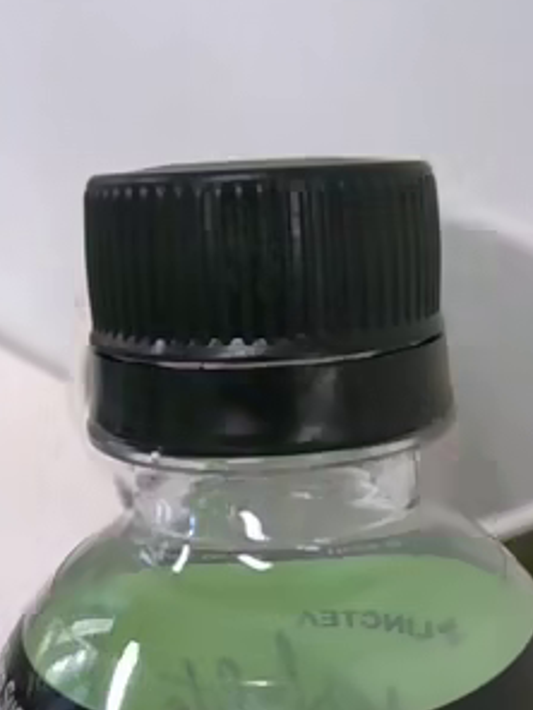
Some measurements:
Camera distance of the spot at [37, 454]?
It's about 0.634m away.
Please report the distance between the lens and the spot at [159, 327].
0.087m.
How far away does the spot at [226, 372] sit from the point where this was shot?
Roughly 0.084m.
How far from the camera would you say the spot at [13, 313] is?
Maybe 0.717m.
